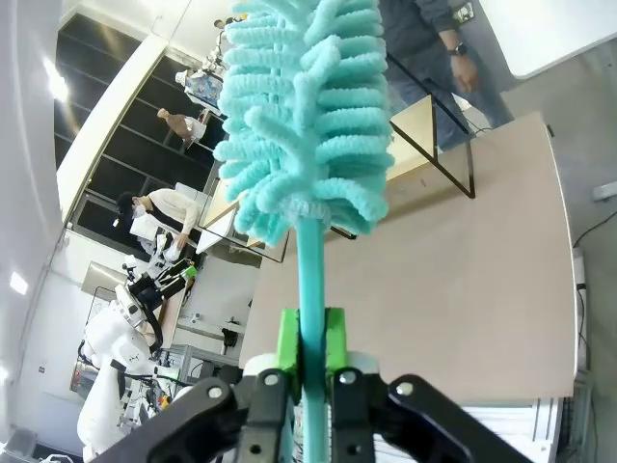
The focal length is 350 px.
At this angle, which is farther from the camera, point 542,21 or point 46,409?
point 46,409

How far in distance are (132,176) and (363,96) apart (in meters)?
4.970

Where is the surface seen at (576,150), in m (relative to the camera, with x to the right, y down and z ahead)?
(1.260, -0.407, 1.245)

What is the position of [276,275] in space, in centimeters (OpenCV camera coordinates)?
(-12.0, 14.1, 129.9)

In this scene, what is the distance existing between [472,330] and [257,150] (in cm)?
62.7

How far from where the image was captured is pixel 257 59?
0.409ft

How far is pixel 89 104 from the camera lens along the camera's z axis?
3978 mm

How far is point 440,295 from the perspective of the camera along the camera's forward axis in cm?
70.8

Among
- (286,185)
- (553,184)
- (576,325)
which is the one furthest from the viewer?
(553,184)

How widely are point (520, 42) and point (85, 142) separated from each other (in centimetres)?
495.9

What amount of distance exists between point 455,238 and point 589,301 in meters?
0.855

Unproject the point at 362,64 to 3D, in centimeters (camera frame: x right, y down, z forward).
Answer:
(2.0, -6.6, 11.9)

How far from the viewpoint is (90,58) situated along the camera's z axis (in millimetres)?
3917

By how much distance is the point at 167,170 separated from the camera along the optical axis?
457.9 centimetres

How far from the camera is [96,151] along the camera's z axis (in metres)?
4.077

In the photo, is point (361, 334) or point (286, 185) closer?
point (286, 185)

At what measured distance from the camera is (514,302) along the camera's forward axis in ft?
1.844

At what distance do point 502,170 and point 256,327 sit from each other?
3.218 ft

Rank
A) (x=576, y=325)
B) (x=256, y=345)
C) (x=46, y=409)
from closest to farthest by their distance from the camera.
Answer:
(x=576, y=325)
(x=256, y=345)
(x=46, y=409)

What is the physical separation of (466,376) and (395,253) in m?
0.372

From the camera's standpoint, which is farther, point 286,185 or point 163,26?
point 163,26

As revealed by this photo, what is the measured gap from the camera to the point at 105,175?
4186 mm

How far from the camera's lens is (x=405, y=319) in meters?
0.758
